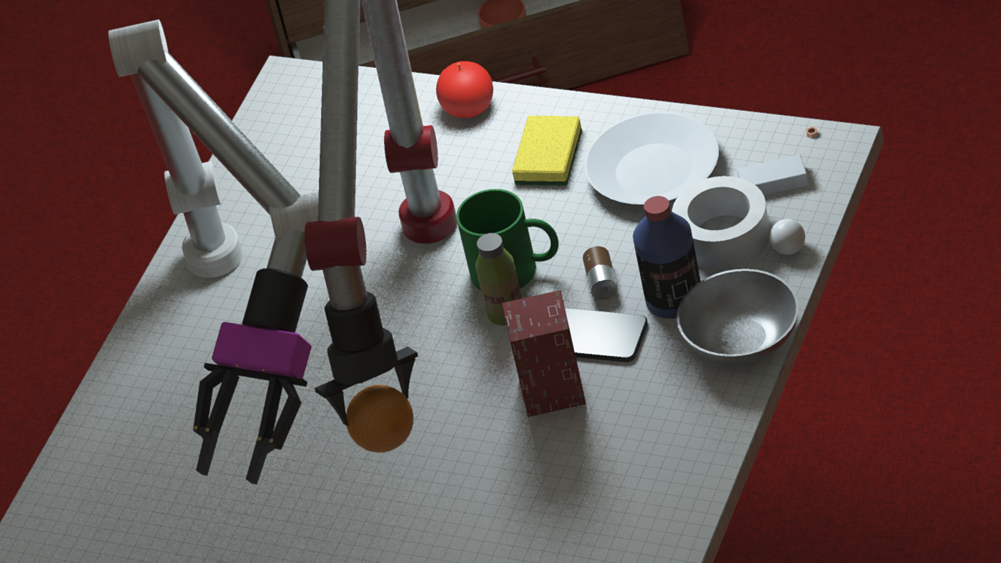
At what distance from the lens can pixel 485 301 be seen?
4419 mm

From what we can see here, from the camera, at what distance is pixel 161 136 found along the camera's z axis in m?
4.366

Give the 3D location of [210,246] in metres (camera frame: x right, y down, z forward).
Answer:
(-0.358, -0.043, 4.558)

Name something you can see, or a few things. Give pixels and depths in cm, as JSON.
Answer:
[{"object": "box", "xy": [543, 353], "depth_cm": 424.8}, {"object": "mug", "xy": [505, 223], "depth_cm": 449.5}]

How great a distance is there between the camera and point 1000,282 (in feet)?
17.349

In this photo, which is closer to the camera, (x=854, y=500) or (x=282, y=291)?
(x=282, y=291)

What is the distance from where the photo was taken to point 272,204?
13.815 ft

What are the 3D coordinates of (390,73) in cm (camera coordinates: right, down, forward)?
(-13.2, -24.8, 439.9)

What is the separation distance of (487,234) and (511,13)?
147.9cm

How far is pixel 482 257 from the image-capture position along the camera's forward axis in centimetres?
437.4

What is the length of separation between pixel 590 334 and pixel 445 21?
156.4 centimetres

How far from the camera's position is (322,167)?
13.122 feet

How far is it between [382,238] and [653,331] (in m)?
0.398

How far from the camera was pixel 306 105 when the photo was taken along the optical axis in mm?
4784

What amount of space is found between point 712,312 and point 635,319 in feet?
0.306

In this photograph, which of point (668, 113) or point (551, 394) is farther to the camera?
point (668, 113)

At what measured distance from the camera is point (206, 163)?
4510 mm

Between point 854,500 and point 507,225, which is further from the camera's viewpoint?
point 854,500
